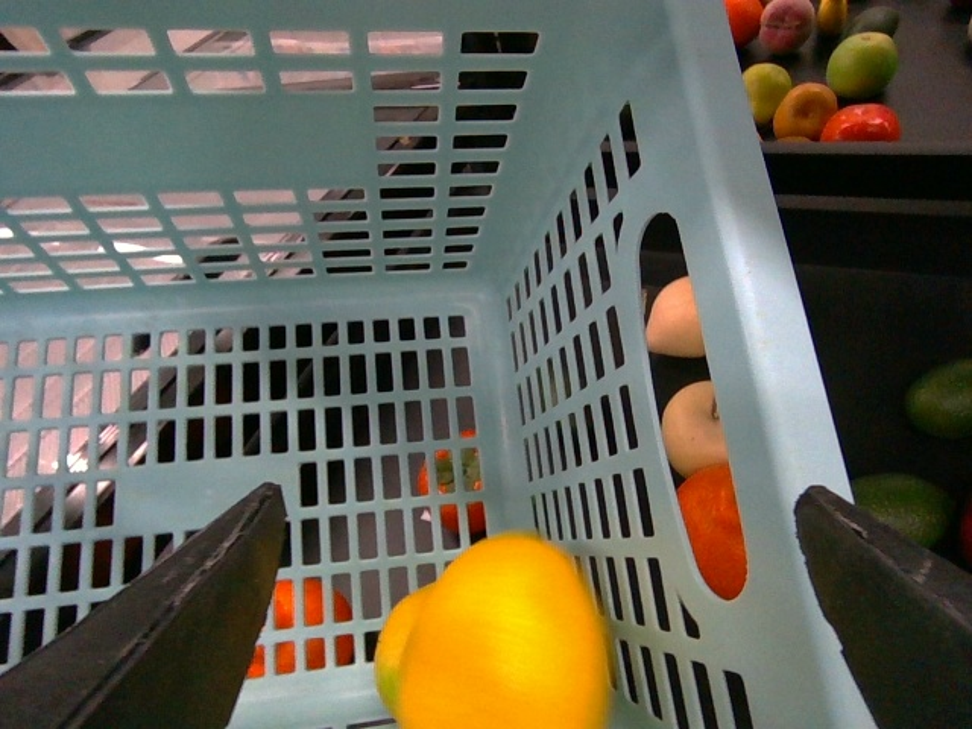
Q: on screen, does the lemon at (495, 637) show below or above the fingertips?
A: below
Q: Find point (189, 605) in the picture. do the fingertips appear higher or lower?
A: higher
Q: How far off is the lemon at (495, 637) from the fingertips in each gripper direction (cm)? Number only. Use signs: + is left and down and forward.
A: +0.5, +10.2, +5.0
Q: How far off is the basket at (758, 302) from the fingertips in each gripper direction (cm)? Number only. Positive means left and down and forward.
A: -5.5, -1.4, +5.3
